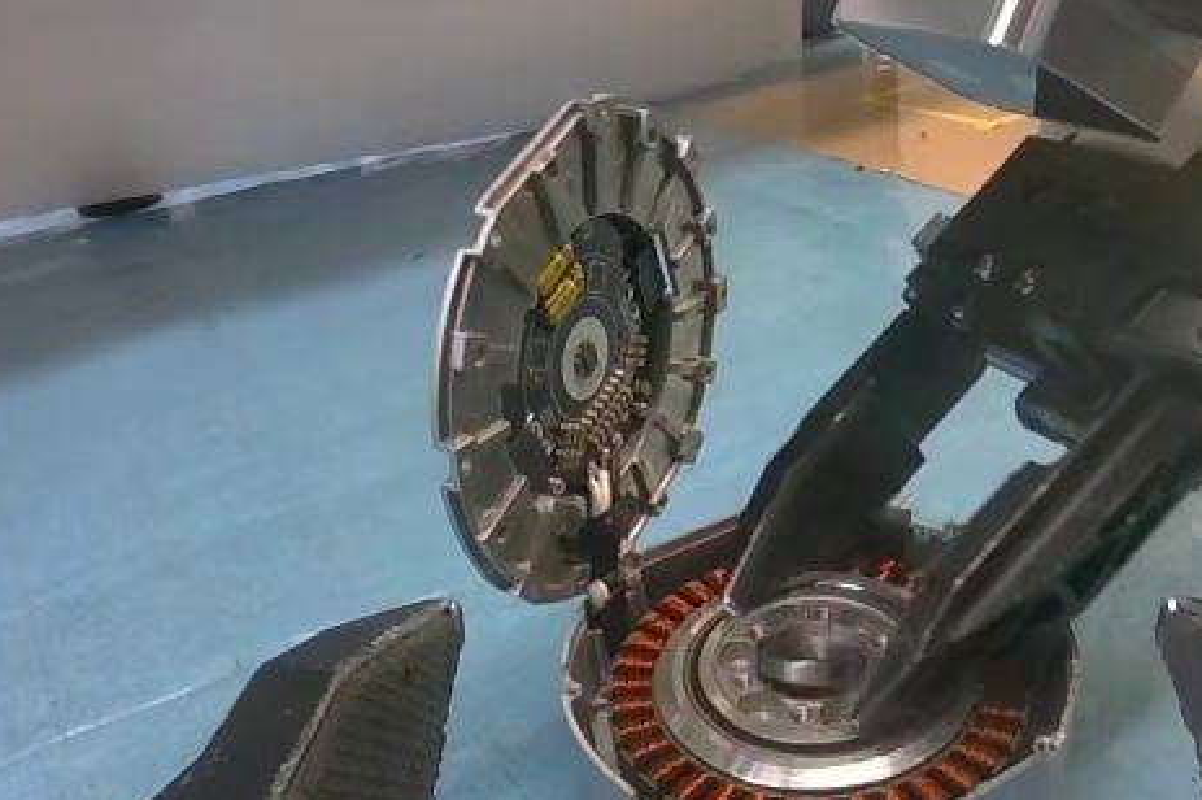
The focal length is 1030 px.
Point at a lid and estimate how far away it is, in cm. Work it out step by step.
Position in the image: (585, 294)
Edges: (526, 599), (625, 105)
Span in pixels = sqrt((625 - 526)^2 + (599 - 105)^2) = 504 px
Actual span: about 8.7 cm
Depth = focal length * actual span / span in pixels = 1030 * 8.7 / 504 = 17.8 cm
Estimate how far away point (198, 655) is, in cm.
25.2
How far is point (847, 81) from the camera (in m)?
0.763
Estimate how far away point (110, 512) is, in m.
0.315
